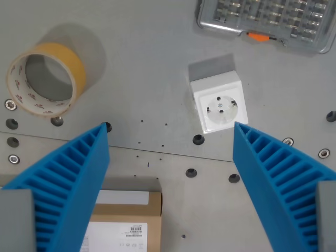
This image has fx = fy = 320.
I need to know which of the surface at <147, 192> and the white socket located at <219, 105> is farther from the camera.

The surface at <147, 192>.

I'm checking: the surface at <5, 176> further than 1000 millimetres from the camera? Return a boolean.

False

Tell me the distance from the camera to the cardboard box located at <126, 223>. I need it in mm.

Approximately 470 millimetres.

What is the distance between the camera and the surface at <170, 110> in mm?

Approximately 460 millimetres.

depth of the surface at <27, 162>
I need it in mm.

Approximately 496 millimetres.

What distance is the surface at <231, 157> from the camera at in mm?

Approximately 497 millimetres.

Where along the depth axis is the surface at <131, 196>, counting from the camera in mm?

Approximately 503 millimetres.

